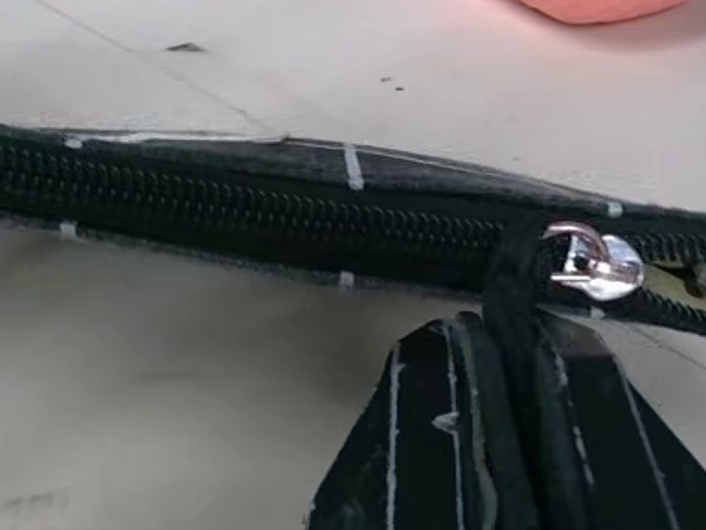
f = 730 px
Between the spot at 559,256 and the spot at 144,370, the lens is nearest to the spot at 559,256.
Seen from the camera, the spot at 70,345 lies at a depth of 17.6 centimetres.
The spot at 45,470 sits 15.5 centimetres from the camera.
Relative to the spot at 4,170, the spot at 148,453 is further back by 7.0 centimetres.
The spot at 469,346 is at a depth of 8.1 centimetres.
